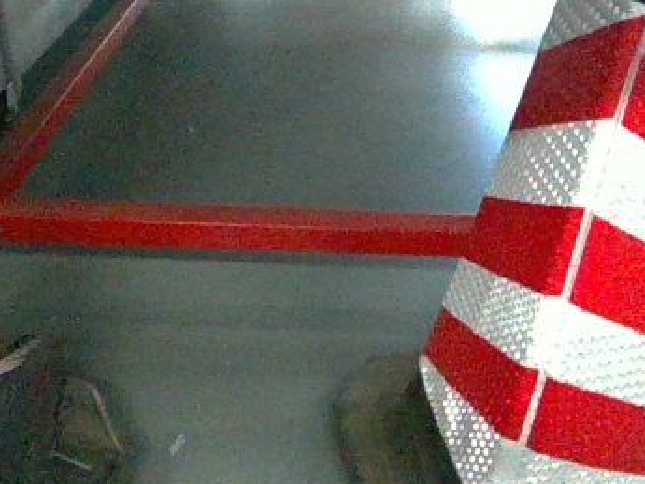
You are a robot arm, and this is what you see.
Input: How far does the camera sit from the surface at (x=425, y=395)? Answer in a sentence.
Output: The surface at (x=425, y=395) sits about 0.759 m away.
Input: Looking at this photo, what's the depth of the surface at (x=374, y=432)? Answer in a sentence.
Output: The depth is 0.779 m.
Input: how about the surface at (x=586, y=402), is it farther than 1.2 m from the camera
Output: No.
